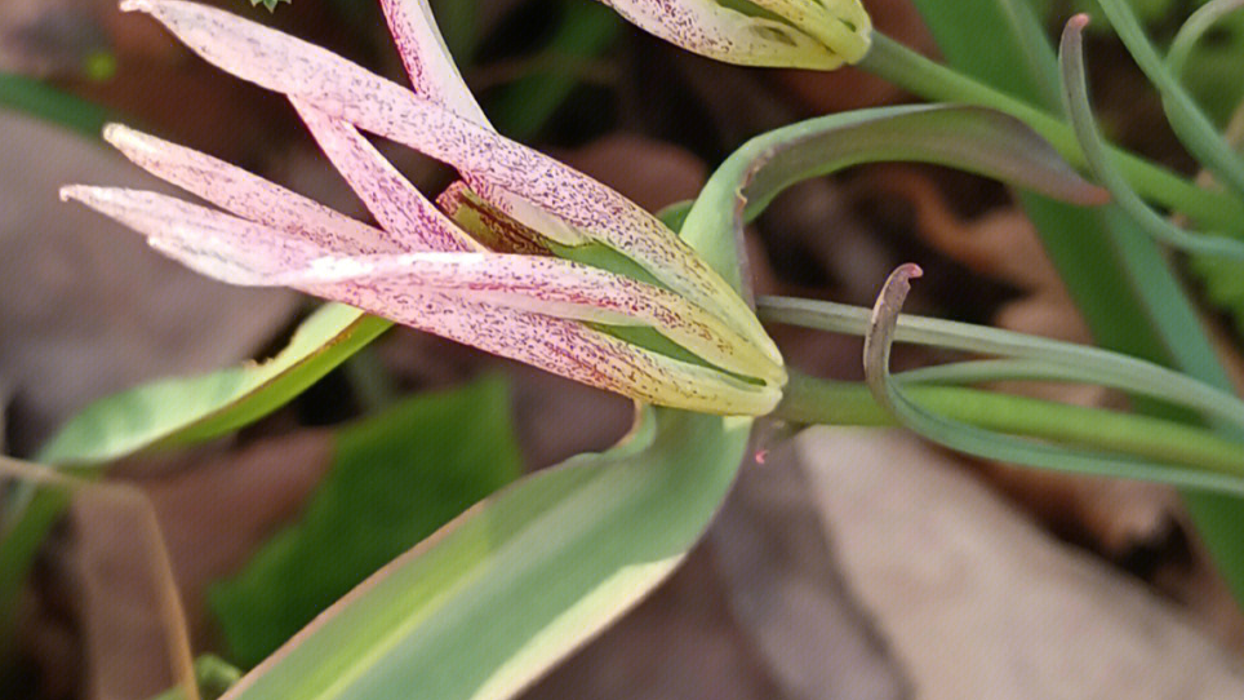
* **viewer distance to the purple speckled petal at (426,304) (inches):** 5.8
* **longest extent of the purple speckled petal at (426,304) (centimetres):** 4.7
